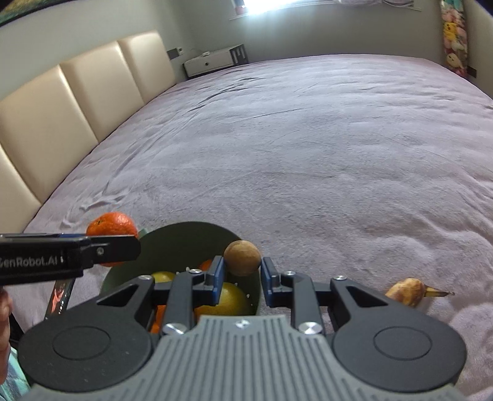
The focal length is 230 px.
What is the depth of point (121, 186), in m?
0.58
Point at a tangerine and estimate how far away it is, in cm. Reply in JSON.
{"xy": [112, 227], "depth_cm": 15.6}
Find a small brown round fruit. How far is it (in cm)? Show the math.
Position in the image: (242, 258)
Endpoints: (238, 240), (247, 275)
Apparent size = √((247 − 238)² + (275 − 240)²) = 36 px
Real size ≈ 2.2 cm
Distance = focal length × real size ÷ apparent size = 230 × 2.2 ÷ 36 = 14.1 cm
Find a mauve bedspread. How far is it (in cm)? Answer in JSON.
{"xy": [308, 154], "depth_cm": 44.5}
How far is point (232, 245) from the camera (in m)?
0.14
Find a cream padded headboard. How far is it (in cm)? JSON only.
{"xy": [62, 117], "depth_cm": 79.5}
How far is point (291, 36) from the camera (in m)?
1.67
